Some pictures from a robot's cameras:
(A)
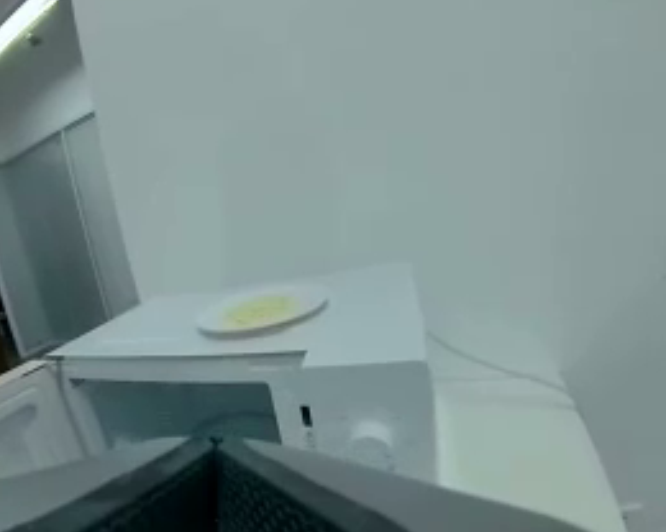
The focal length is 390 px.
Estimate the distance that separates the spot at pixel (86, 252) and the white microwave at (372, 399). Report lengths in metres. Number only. 3.97
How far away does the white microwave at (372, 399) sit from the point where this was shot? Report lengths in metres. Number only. 0.29
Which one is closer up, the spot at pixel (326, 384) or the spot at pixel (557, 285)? spot at pixel (326, 384)
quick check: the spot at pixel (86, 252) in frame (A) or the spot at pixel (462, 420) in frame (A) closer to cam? spot at pixel (462, 420) in frame (A)
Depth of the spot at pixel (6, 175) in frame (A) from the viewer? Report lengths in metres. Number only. 3.41
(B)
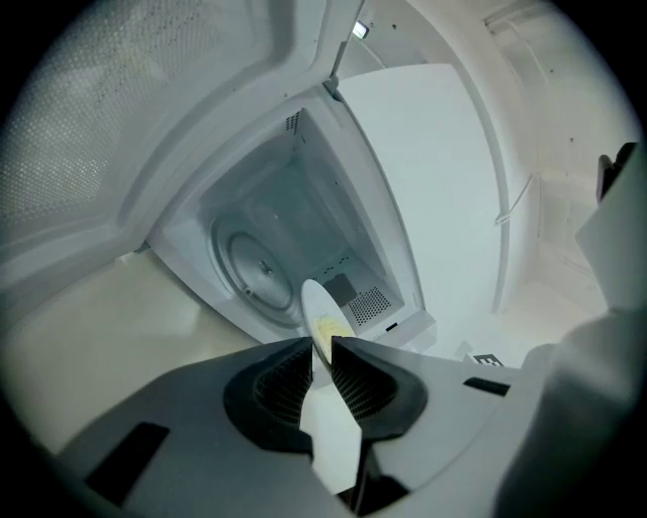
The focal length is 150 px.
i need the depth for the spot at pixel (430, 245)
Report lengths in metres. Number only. 0.64
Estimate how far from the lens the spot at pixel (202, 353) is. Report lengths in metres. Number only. 0.13
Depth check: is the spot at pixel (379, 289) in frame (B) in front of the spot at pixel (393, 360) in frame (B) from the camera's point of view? no
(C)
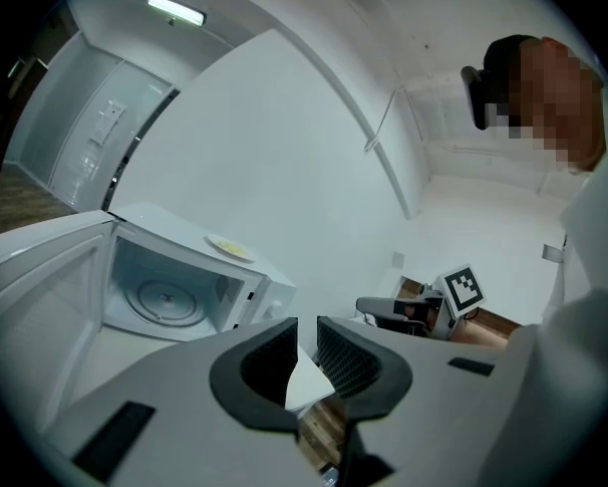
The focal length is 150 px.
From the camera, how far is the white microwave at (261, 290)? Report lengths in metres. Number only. 0.37
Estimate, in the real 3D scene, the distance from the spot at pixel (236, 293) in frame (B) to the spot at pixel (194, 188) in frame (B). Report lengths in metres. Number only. 0.13
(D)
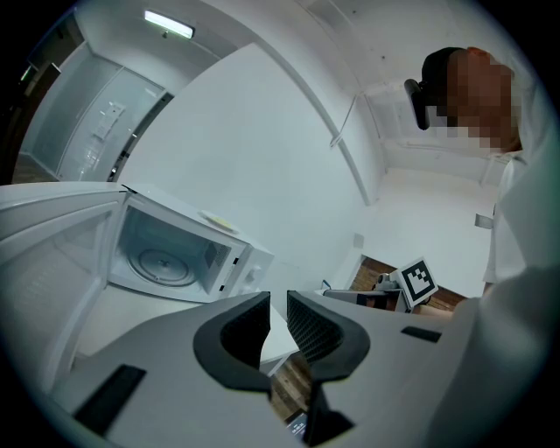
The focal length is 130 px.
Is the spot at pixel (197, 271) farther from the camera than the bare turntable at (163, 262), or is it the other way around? spot at pixel (197, 271)
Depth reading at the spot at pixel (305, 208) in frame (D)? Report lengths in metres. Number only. 1.06
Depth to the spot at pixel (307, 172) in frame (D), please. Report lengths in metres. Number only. 0.97
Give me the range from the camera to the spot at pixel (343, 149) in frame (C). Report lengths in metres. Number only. 0.89
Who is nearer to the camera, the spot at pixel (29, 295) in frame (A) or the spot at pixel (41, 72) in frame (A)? spot at pixel (41, 72) in frame (A)
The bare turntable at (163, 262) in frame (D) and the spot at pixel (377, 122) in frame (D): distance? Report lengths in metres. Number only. 2.66
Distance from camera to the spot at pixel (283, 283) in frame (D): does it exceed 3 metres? no
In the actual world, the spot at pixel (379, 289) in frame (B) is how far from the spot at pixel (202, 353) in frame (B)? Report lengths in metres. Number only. 0.29
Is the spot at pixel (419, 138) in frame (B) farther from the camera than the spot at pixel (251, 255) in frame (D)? yes
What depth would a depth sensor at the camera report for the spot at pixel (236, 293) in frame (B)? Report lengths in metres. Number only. 0.18
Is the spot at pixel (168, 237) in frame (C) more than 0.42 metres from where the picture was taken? no
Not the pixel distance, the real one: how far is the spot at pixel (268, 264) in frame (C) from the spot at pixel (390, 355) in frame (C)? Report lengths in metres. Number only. 0.49
